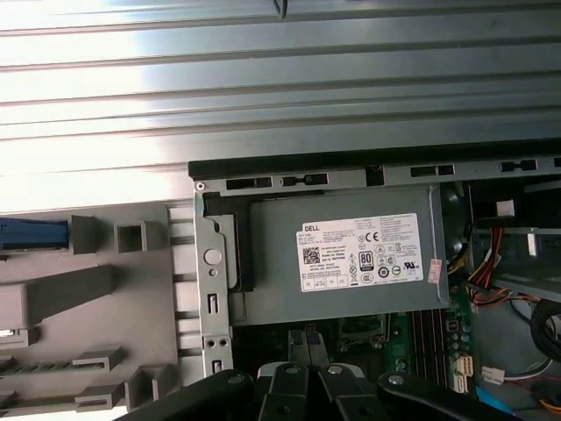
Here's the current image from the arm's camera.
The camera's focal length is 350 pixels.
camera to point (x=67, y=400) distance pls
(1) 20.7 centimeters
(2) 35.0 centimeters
(2) 35.0 centimeters
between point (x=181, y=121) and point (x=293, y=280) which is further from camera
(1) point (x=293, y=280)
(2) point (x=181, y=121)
(2) point (x=181, y=121)
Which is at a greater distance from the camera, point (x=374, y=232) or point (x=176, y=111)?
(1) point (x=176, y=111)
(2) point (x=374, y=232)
(1) point (x=176, y=111)
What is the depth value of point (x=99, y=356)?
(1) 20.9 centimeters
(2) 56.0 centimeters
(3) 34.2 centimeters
(3) 34.2 centimeters
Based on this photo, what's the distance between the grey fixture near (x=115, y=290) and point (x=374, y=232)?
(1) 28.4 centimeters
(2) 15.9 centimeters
(1) 28.4 centimeters
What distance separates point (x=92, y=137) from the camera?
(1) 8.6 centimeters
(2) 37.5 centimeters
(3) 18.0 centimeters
(2) 37.5 centimeters
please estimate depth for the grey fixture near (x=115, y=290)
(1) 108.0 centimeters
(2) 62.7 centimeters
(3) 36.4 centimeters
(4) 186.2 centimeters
(3) 36.4 centimeters
